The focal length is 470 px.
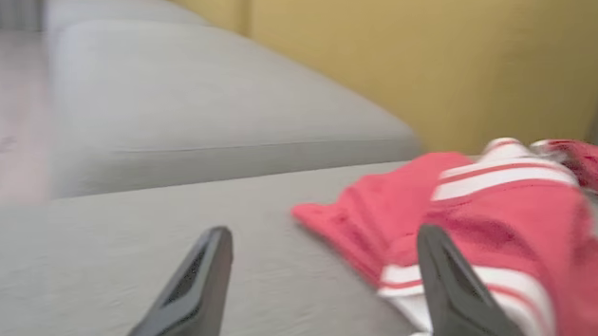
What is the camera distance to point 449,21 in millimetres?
813

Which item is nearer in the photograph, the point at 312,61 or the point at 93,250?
the point at 93,250

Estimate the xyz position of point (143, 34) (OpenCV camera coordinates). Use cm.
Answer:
(-39.9, -34.3, 124.5)

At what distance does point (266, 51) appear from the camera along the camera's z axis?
1.31 metres

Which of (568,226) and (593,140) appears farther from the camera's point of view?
(593,140)

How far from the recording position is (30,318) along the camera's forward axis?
0.792ft

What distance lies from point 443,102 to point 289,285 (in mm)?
631

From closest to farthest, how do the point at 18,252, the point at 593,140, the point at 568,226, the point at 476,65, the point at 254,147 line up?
the point at 568,226 → the point at 18,252 → the point at 254,147 → the point at 476,65 → the point at 593,140

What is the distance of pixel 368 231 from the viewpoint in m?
0.28

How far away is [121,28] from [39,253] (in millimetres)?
1173

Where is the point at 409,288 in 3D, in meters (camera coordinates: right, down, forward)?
(0.055, 0.060, 0.225)

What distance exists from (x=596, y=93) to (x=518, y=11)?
0.26m

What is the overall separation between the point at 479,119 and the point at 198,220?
0.58 m

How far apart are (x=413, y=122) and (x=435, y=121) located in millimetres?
58

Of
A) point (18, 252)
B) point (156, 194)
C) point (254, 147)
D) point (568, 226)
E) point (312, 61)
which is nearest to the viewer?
point (568, 226)

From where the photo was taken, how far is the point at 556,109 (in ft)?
2.62

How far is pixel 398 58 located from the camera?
0.93 metres

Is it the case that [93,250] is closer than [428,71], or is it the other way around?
[93,250]

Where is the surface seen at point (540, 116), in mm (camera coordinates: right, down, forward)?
(417, -90, 788)

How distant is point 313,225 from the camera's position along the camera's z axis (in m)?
0.33

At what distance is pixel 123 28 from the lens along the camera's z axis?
133.9cm

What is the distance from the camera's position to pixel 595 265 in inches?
8.00

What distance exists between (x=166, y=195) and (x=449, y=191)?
245mm
